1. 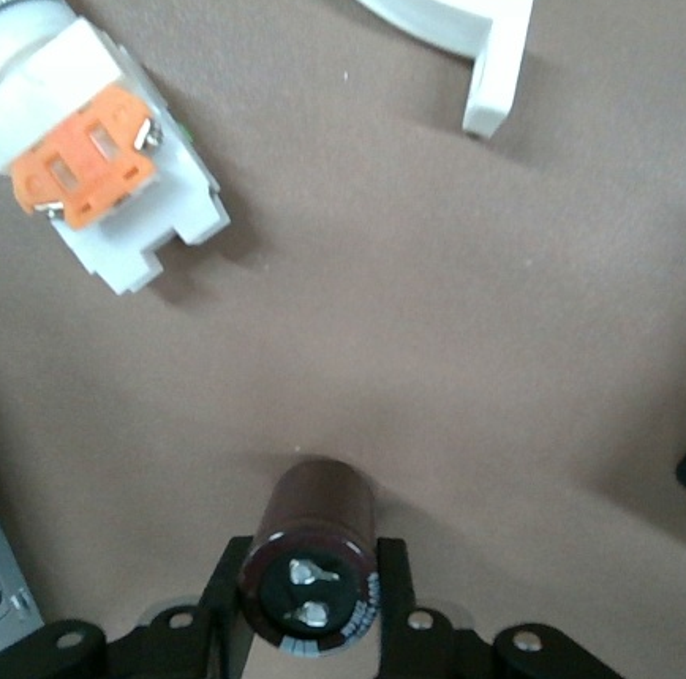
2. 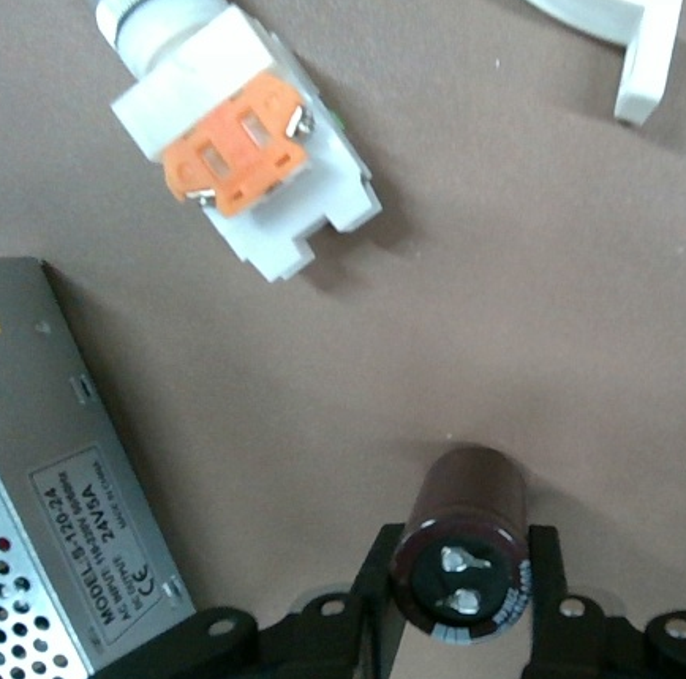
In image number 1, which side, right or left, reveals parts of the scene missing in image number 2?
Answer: right
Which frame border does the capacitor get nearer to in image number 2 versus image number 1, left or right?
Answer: right
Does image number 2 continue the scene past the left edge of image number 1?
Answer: yes
